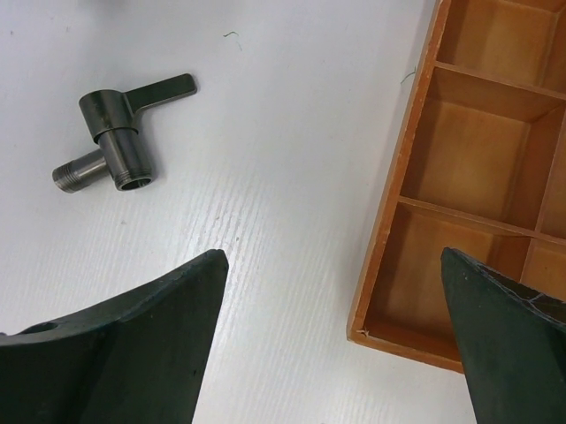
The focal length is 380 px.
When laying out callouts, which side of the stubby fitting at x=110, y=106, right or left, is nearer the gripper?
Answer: Right
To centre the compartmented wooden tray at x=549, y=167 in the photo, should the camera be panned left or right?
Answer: Right
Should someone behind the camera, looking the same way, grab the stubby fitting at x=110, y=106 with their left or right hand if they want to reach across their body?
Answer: Right
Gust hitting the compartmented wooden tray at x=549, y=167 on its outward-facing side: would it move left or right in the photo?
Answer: Left
